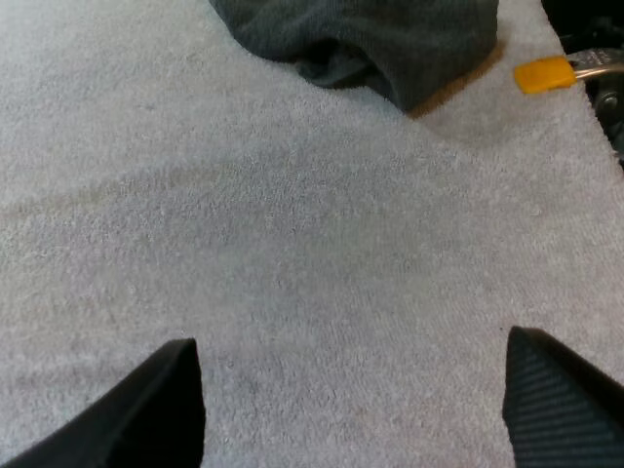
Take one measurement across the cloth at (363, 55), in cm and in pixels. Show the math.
Physical size ≈ 17.3 cm
Edge pixels: (257, 55), (487, 55)
Size in pixels = 487 − 257 = 230 px
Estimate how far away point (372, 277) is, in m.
0.324
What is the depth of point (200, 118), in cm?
43.3
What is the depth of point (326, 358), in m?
0.300
